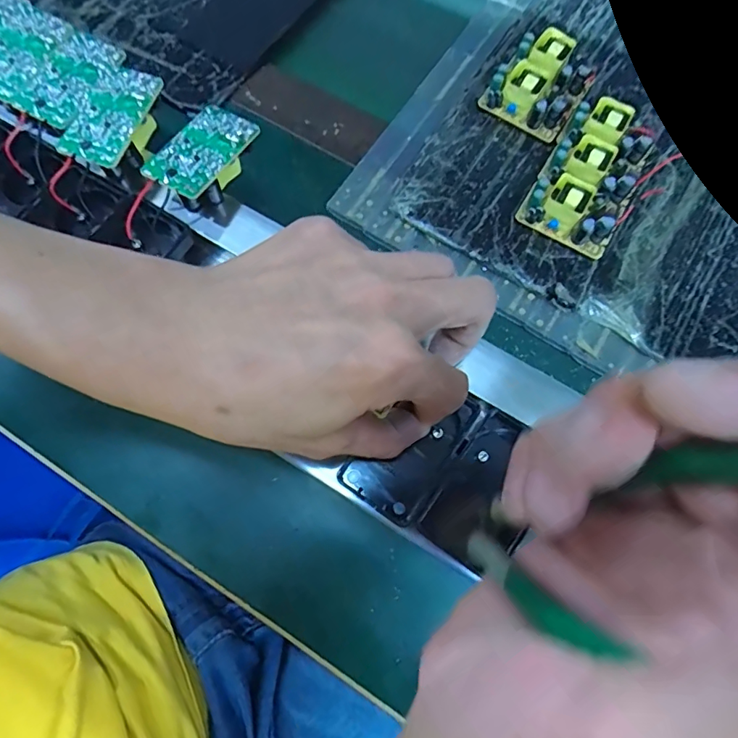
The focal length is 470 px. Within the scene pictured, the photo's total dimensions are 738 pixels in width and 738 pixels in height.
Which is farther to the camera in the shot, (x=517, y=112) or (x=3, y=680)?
(x=517, y=112)

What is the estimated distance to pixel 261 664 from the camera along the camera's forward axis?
37.7 centimetres

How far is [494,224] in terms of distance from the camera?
335 mm

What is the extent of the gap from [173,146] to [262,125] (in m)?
0.130

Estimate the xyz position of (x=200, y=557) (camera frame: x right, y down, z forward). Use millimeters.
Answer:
(-104, 116, 292)

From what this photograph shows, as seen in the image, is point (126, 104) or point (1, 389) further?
point (1, 389)

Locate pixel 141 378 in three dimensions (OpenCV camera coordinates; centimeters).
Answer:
(-7.9, 0.3, 16.5)

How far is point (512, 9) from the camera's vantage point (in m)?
0.399

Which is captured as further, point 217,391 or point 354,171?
point 354,171

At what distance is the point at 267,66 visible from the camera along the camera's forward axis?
15.41 inches

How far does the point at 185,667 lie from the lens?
36.0 centimetres

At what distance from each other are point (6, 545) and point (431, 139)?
625 millimetres

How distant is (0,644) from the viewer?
0.976 feet

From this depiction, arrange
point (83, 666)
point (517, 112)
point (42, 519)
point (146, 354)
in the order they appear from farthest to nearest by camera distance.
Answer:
point (42, 519) → point (517, 112) → point (83, 666) → point (146, 354)

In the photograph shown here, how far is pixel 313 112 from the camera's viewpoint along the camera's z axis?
37.7 cm

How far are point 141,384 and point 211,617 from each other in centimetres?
28.2

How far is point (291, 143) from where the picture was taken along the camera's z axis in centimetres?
37.2

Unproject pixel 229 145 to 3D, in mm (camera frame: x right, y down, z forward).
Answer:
(-80, -128, 271)

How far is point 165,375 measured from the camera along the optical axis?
164 millimetres

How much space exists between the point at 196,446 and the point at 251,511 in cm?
6.0

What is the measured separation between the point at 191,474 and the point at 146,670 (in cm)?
15.3

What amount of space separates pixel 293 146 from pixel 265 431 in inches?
10.98

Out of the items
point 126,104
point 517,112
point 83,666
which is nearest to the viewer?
point 126,104
